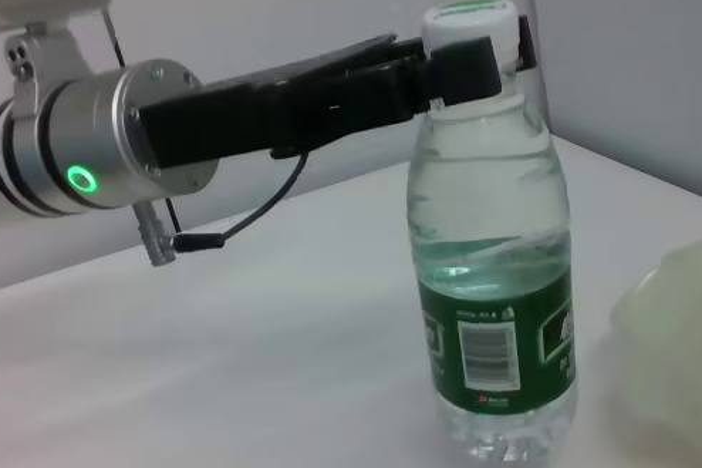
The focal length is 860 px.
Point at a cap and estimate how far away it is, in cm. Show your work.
Pixel: (490, 17)
Endpoints: (422, 33), (519, 33)
Apparent span = 519 − 422 = 97 px
True span ≈ 3.4 cm
Distance from the camera = focal length × true span / apparent span = 860 × 3.4 / 97 = 30.1 cm
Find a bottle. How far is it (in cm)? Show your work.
Pixel: (488, 192)
Endpoints: (410, 237), (569, 229)
Apparent span = √((569 − 410)² + (237 − 229)²) = 159 px
True span ≈ 6.3 cm
Distance from the camera = focal length × true span / apparent span = 860 × 6.3 / 159 = 34.1 cm
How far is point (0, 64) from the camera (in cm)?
68.6
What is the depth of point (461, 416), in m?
0.373
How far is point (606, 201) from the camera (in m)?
0.667
